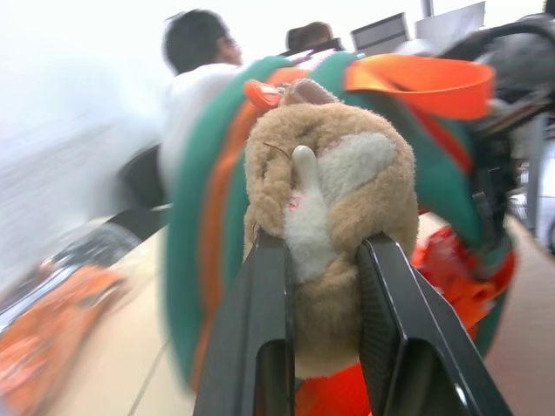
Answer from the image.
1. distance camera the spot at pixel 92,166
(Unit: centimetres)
83.7 centimetres
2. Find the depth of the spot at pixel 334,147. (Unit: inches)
3.6 inches
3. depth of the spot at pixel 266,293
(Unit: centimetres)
6.6 centimetres
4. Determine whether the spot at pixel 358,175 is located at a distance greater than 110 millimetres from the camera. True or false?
false
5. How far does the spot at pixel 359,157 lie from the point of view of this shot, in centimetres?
8.8 centimetres
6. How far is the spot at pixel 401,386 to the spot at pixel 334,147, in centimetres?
5.8 centimetres
